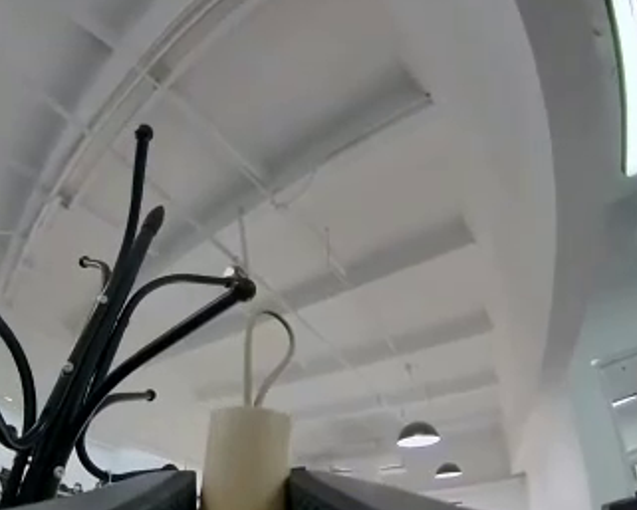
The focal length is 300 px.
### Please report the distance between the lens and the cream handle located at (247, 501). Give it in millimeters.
The camera is 76 millimeters from the cream handle located at (247, 501).

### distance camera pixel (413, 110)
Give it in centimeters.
About 212.0 centimeters from the camera.

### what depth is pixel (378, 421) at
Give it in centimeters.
Looks like 510.2 centimeters.

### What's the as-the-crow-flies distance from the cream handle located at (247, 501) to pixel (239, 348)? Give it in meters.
About 4.315 meters.

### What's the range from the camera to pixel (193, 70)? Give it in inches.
Around 72.6 inches.

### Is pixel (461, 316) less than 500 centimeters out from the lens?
yep

